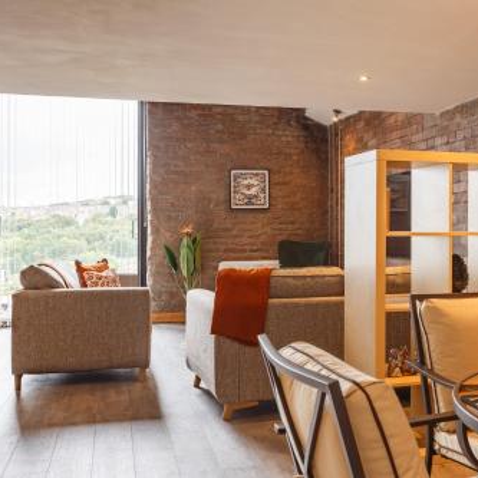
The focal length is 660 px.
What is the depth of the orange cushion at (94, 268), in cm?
588.7
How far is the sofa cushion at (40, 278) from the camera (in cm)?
479.7
